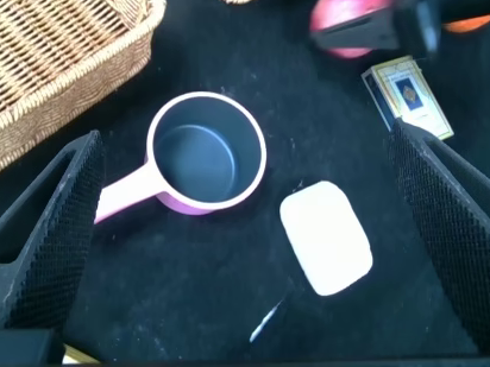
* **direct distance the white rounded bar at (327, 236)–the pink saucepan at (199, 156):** 125 mm
